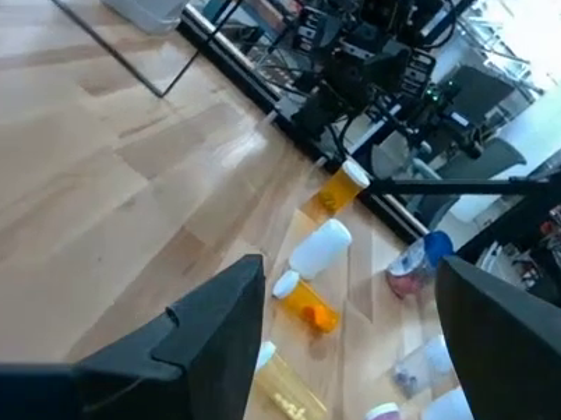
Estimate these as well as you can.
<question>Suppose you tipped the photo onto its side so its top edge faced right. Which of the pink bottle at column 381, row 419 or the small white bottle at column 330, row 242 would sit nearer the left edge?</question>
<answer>the pink bottle</answer>
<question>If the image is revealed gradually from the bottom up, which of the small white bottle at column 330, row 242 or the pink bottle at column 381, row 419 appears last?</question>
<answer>the small white bottle</answer>
